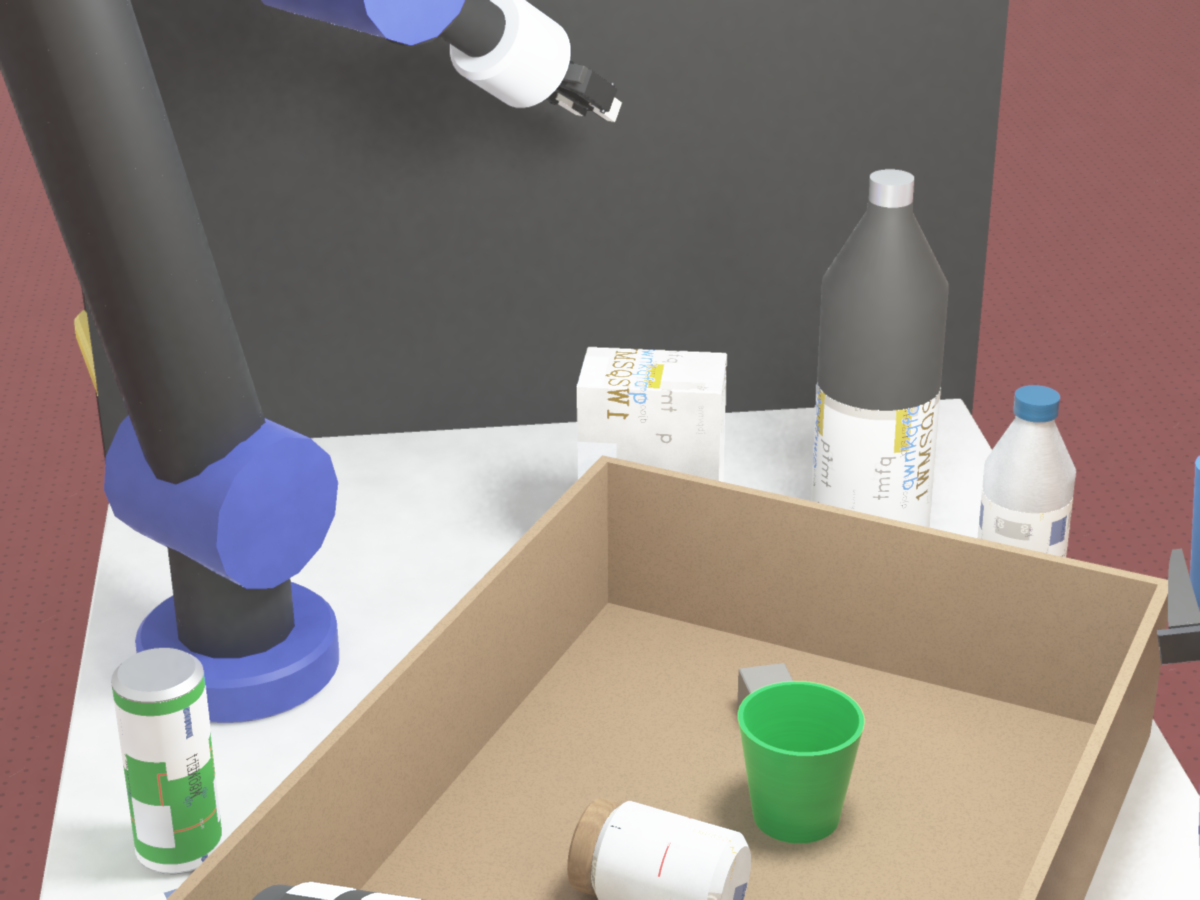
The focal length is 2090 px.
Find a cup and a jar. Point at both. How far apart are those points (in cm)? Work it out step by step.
Cup: pixel (799, 780), depth: about 124.5 cm
Jar: pixel (655, 855), depth: about 118.6 cm
Difference in the image plane: about 9.4 cm
Depth difference = 124.5 - 118.6 = 5.9 cm
Straight-line distance = sqrt(difference in the image plane^2 + depth difference^2) = sqrt(9.4^2 + 5.9^2) = 11.1 cm
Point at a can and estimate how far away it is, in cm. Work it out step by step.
Position in the image: (167, 759)
Opposite edges: (123, 767), (212, 754)
Size in pixels = sqrt((212 - 123)^2 + (767 - 754)^2) = 90 px
Physical size: about 5.2 cm
Depth = focal length * physical size / size in pixels = 2090 * 5.2 / 90 = 120.8 cm
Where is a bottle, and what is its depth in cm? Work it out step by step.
Position in the image: (880, 362)
Opposite edges: (819, 341), (943, 350)
Size in pixels = sqrt((943 - 819)^2 + (350 - 341)^2) = 124 px
Physical size: about 8.6 cm
Depth = focal length * physical size / size in pixels = 2090 * 8.6 / 124 = 145.0 cm
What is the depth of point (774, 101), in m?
1.659
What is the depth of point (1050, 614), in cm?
136.2
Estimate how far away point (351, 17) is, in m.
1.305
